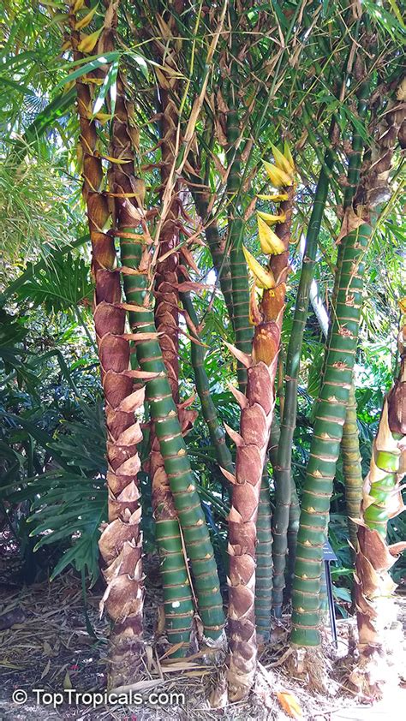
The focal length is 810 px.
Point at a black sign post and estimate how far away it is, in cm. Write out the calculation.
Location: (329, 586)
Edge pixels: (326, 540), (336, 647)
Size in the image = √((336 − 326)² + (647 − 540)²) = 107 px
Real size ≈ 32.3 cm
Distance from the camera = focal length × real size / size in the image = 810 × 32.3 / 107 = 244.5 cm
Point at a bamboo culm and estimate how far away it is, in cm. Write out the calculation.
Location: (163, 414)
Edge pixels: (120, 89), (205, 633)
Size in the image = √((205 − 120)² + (633 − 89)²) = 551 px
Real size ≈ 154.7 cm
Distance from the camera = focal length × real size / size in the image = 810 × 154.7 / 551 = 227.4 cm
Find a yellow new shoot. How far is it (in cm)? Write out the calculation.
Location: (259, 271)
Edge pixels: (242, 246), (271, 287)
Size in the image = √((271 − 242)² + (287 − 246)²) = 50 px
Real size ≈ 13.4 cm
Distance from the camera = focal length × real size / size in the image = 810 × 13.4 / 50 = 217.1 cm
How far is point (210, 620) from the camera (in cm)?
235.1
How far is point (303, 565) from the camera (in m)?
2.364
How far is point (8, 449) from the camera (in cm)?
308.6
